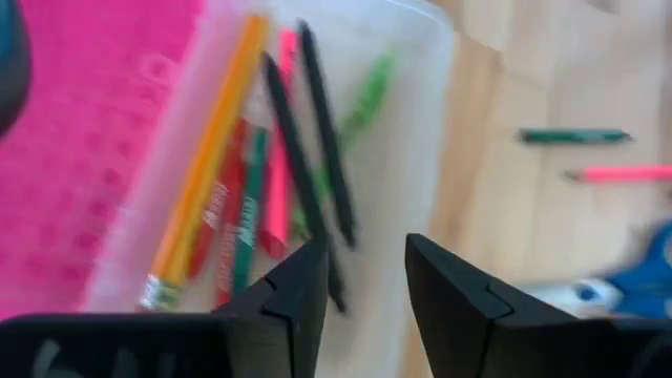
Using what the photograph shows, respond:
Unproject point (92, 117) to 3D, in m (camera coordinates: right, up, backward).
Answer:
(-0.133, 0.041, -0.183)

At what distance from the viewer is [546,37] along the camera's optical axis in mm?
261

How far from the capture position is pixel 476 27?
0.25 metres

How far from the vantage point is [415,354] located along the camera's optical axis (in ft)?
0.62

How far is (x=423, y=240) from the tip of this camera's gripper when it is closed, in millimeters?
18

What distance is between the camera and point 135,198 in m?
0.15

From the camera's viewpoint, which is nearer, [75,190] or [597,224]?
[75,190]

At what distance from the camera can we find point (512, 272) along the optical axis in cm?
21.0

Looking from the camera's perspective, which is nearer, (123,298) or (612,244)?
(123,298)

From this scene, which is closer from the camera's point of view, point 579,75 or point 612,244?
point 612,244

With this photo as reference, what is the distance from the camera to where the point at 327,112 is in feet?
0.63

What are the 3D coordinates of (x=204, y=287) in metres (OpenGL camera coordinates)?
(-0.068, -0.048, -0.171)

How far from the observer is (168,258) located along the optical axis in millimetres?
165

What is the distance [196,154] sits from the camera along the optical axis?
0.18 meters

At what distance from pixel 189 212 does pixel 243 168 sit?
35mm

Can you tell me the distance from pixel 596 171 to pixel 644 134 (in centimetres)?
6.3

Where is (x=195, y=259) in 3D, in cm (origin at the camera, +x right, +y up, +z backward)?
(-7.1, -3.4, -16.9)

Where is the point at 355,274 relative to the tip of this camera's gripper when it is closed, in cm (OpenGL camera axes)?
(-0.1, -2.7, -7.9)

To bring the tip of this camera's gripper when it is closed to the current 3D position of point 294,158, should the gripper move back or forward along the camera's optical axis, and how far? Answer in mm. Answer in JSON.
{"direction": "forward", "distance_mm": 73}

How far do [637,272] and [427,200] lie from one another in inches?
5.77

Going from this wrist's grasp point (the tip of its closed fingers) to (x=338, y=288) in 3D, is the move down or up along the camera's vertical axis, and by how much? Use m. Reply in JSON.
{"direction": "down", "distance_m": 0.028}

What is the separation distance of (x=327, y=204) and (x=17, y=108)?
0.559 feet

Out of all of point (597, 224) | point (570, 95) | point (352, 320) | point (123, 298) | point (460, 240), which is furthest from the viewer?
point (570, 95)

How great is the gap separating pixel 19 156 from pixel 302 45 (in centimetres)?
16.2

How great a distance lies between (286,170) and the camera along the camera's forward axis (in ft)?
0.60

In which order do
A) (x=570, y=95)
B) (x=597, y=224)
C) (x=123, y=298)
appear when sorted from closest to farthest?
(x=123, y=298) < (x=597, y=224) < (x=570, y=95)

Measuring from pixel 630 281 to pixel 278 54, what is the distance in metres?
0.27
